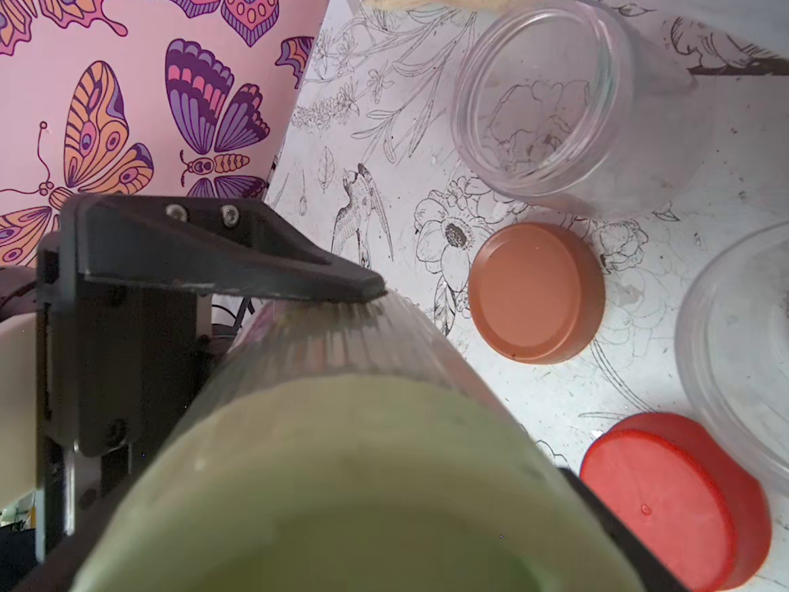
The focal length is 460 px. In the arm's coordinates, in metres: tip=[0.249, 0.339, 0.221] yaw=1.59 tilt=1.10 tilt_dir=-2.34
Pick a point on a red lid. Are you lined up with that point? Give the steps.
Red lid: pixel (658, 472)
Spot straight below the gripper: (718, 420)
Gap right in the image: about -0.016 m
Gap up in the image: about -0.021 m
Image right, in the arm's axes = (cos(yaw), sin(yaw)) = (cos(1.59), sin(1.59)) = (-0.019, 1.000)
Image up, in the arm's axes = (-sin(yaw), cos(yaw)) = (-1.000, -0.019)
Move = gap right * image right + gap up * image up = -0.016 * (-0.019, 1.000) + (-0.021) * (-1.000, -0.019) = (0.021, -0.016) m
New position = tip + move = (0.249, 0.339) + (0.021, -0.016) = (0.270, 0.323) m
Length of the move = sqrt(0.021^2 + (-0.016)^2) = 0.026 m
Lined up (within 0.02 m)? 0.026 >= 0.02, so no
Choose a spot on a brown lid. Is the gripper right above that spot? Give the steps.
Brown lid: pixel (536, 290)
Spot straight below the gripper: (718, 420)
Gap right in the image: about -0.075 m
Gap up in the image: about 0.062 m
Image right, in the arm's axes = (cos(yaw), sin(yaw)) = (cos(1.59), sin(1.59)) = (-0.019, 1.000)
Image up, in the arm's axes = (-sin(yaw), cos(yaw)) = (-1.000, -0.019)
Move = gap right * image right + gap up * image up = -0.075 * (-0.019, 1.000) + 0.062 * (-1.000, -0.019) = (-0.061, -0.076) m
New position = tip + move = (0.249, 0.339) + (-0.061, -0.076) = (0.188, 0.263) m
Length of the move = sqrt((-0.061)^2 + (-0.076)^2) = 0.097 m
Lined up (within 0.02 m)? 0.097 >= 0.02, so no
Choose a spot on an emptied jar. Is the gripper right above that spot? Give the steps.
Emptied jar: pixel (582, 126)
Spot straight below the gripper: (718, 420)
Gap right in the image: about 0.005 m (measured in the arm's xy plane; from this camera angle, the point appears left of the landing spot)
Gap up in the image: about 0.107 m
Image right, in the arm's axes = (cos(yaw), sin(yaw)) = (cos(1.59), sin(1.59)) = (-0.019, 1.000)
Image up, in the arm's axes = (-sin(yaw), cos(yaw)) = (-1.000, -0.019)
Move = gap right * image right + gap up * image up = 0.005 * (-0.019, 1.000) + 0.107 * (-1.000, -0.019) = (-0.107, 0.003) m
New position = tip + move = (0.249, 0.339) + (-0.107, 0.003) = (0.142, 0.342) m
Length of the move = sqrt((-0.107)^2 + 0.003^2) = 0.107 m
Lined up (within 0.02 m)? 0.107 >= 0.02, so no
